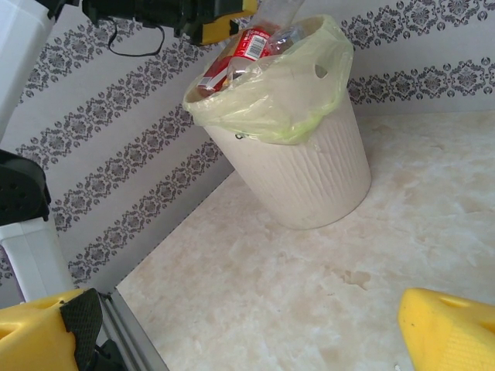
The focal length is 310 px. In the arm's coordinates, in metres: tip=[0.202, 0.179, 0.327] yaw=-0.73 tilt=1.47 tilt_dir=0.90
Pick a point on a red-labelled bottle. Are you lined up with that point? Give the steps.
Red-labelled bottle: at (251, 42)
Spot straight below the gripper: below the picture
Error right in the picture: about 0.017 m
Error up in the picture: about 0.408 m
Picture right, in the arm's axes = (cos(yaw), sin(yaw)) = (cos(-0.73), sin(-0.73)) = (0.745, -0.667)
Picture up, in the arm's axes = (-sin(yaw), cos(yaw)) = (0.667, 0.745)
Move = error right * picture right + error up * picture up = 0.017 * (0.745, -0.667) + 0.408 * (0.667, 0.745) = (0.285, 0.293) m
Target = tip + move = (0.202, 0.179) + (0.285, 0.293) = (0.487, 0.472) m
Distance to move = sqrt(0.285^2 + 0.293^2) = 0.409 m
Lined up (within 0.02 m)? 0.409 >= 0.02, so no
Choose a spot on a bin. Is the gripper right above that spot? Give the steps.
Bin: at (309, 178)
Spot straight below the gripper: below the picture
Error right in the picture: about 0.009 m
Error up in the picture: about 0.359 m
Picture right, in the arm's axes = (cos(yaw), sin(yaw)) = (cos(-0.73), sin(-0.73)) = (0.745, -0.667)
Picture up, in the arm's axes = (-sin(yaw), cos(yaw)) = (0.667, 0.745)
Move = error right * picture right + error up * picture up = 0.009 * (0.745, -0.667) + 0.359 * (0.667, 0.745) = (0.246, 0.261) m
Target = tip + move = (0.202, 0.179) + (0.246, 0.261) = (0.448, 0.440) m
Distance to move = sqrt(0.246^2 + 0.261^2) = 0.359 m
Lined up (within 0.02 m)? 0.359 >= 0.02, so no
